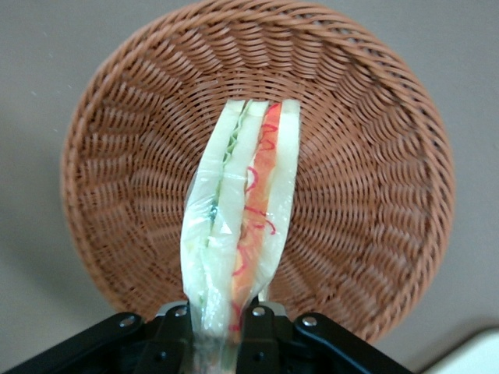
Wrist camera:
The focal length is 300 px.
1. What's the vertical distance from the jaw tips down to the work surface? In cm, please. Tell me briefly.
The tool tip's height over the work surface is 12 cm.
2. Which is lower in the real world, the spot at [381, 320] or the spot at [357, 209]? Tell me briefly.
Of the spot at [381, 320] and the spot at [357, 209], the spot at [357, 209] is lower.
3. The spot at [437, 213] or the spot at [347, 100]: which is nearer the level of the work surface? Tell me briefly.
Of the spot at [437, 213] and the spot at [347, 100], the spot at [347, 100] is lower.
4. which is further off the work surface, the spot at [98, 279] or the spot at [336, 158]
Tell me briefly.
The one that's higher is the spot at [98, 279].
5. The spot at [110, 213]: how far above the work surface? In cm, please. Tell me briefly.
The spot at [110, 213] is 3 cm above the work surface.
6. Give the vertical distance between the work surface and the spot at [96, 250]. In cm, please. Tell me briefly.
Relative to the work surface, the height of the spot at [96, 250] is 5 cm.
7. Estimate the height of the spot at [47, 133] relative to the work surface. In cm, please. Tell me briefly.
Measured up from the work surface, the spot at [47, 133] is at 0 cm.
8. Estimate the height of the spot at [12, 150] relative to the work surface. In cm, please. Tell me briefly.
Measured up from the work surface, the spot at [12, 150] is at 0 cm.
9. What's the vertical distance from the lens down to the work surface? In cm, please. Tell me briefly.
The camera is 27 cm above the work surface.
